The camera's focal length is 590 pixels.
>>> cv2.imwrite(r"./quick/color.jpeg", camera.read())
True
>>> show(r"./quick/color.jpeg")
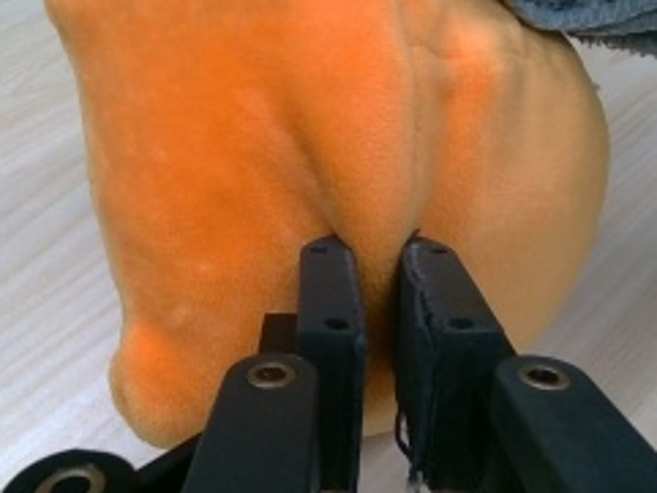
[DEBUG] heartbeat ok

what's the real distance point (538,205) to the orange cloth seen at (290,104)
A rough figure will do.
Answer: About 6 cm
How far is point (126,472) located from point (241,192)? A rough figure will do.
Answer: About 5 cm
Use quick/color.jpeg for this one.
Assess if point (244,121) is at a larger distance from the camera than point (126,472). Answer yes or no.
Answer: Yes
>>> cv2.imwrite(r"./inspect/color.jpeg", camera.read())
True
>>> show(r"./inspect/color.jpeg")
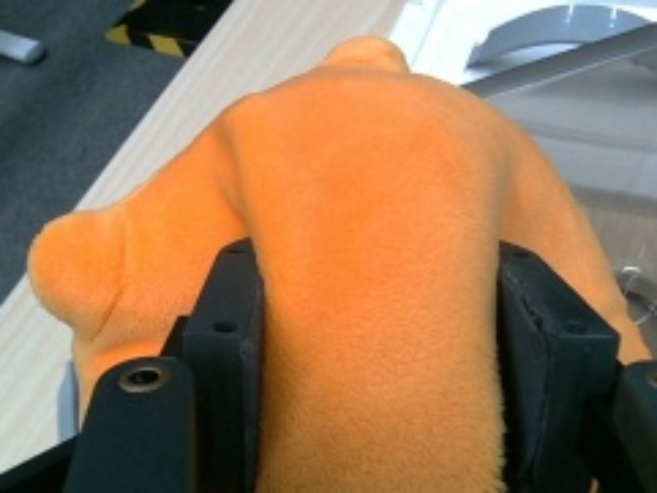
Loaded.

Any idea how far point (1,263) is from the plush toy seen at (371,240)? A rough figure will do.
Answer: About 132 cm
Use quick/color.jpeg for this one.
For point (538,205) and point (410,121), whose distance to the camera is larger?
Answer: Point (538,205)
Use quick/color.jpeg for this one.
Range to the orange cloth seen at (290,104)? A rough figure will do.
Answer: About 10 cm
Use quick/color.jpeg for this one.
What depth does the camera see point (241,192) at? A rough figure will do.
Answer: About 10 cm
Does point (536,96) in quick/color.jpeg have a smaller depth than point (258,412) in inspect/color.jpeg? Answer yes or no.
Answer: No
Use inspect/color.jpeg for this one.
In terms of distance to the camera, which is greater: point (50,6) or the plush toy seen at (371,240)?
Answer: Point (50,6)
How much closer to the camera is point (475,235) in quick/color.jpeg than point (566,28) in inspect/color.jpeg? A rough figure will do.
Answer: 21 cm
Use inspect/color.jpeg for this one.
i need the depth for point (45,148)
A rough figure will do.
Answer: About 138 cm
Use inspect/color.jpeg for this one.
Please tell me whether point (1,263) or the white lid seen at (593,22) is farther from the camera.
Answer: Point (1,263)
